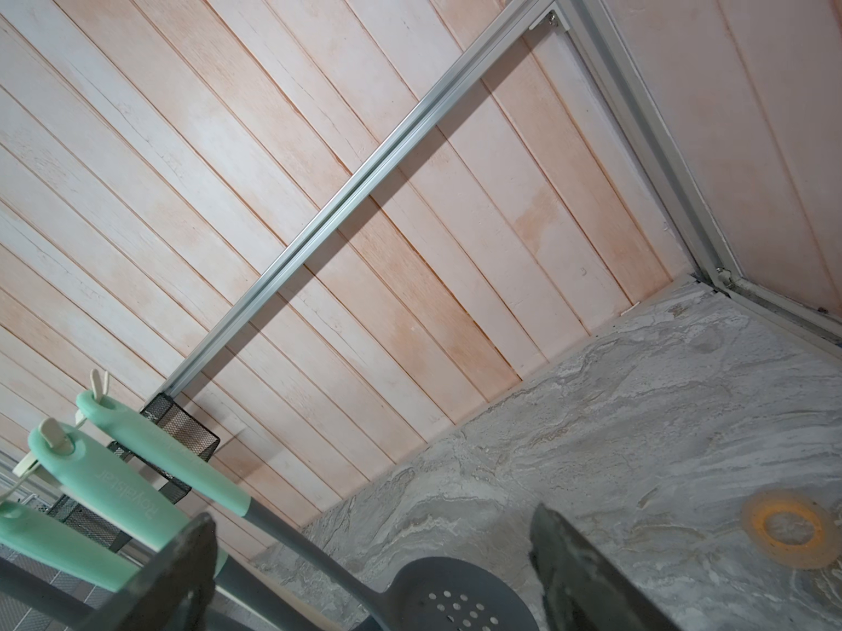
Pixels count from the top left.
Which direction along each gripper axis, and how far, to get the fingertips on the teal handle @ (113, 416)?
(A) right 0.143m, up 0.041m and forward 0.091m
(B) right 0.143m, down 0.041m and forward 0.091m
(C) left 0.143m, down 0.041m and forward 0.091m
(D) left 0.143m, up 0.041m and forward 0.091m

C

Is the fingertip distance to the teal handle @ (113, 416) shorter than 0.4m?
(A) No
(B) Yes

B

